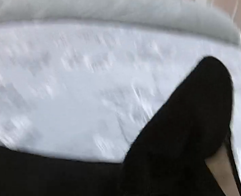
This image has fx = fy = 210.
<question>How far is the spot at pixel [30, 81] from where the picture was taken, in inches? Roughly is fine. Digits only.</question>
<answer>16</answer>
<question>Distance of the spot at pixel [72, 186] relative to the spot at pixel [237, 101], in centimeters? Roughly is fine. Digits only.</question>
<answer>45</answer>
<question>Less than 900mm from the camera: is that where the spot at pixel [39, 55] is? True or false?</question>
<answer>true</answer>
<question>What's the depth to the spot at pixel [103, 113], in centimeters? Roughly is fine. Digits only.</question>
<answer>36</answer>
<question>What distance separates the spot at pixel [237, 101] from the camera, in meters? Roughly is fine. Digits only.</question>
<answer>0.47</answer>
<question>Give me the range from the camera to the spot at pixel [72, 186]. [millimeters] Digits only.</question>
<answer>202</answer>
